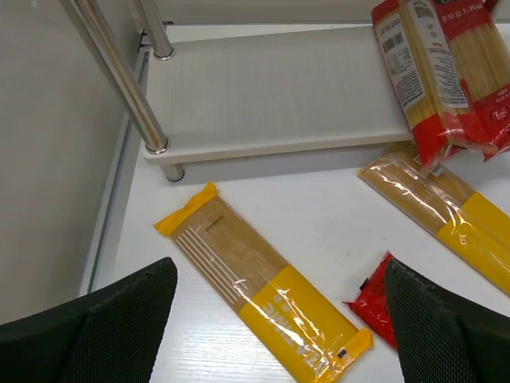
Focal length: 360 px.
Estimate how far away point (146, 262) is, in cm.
43.8
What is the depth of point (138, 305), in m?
0.11
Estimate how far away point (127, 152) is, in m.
0.52
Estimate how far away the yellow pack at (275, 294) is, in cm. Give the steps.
Actual size ≈ 26.8 cm
Endpoints: (191, 200), (345, 372)
Apparent size = sqrt((345 - 191)^2 + (372 - 200)^2) = 231 px
Depth = focal length * actual size / apparent size = 360 * 26.8 / 231 = 41.8 cm
